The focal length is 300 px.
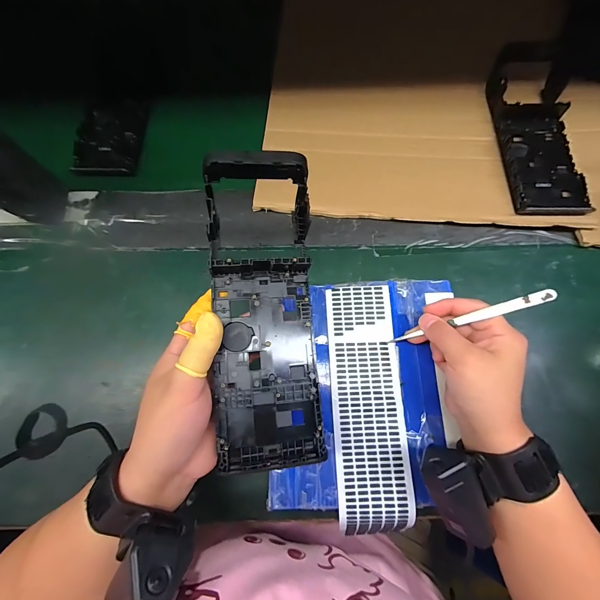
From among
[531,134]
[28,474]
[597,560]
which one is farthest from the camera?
[531,134]

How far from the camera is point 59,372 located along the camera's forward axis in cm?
30.6

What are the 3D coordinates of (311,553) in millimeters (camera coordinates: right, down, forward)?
(10, 206, 246)

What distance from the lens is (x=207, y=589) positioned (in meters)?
0.192

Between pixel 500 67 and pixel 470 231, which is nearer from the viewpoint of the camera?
pixel 470 231

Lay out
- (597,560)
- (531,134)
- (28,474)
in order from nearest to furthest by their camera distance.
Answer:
1. (597,560)
2. (28,474)
3. (531,134)

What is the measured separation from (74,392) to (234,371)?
0.196 m

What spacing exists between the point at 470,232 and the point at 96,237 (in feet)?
1.379

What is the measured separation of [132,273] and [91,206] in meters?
0.100

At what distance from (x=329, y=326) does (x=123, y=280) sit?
229mm

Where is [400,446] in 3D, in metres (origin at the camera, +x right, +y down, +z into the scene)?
(0.090, 0.132, 0.270)

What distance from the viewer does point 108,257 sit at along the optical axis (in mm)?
334

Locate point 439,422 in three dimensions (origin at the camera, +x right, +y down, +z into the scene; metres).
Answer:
(0.130, 0.114, 0.281)

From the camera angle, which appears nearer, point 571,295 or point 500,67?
point 571,295

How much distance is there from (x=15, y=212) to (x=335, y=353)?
377 millimetres

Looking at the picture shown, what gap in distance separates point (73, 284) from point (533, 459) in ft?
1.467

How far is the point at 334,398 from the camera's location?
0.283m

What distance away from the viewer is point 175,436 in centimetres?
17.9

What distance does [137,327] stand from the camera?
31.7 centimetres

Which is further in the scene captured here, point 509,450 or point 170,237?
point 170,237

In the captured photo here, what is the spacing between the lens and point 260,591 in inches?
7.61

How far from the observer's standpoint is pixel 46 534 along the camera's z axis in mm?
214

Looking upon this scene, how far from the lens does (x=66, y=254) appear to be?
338mm
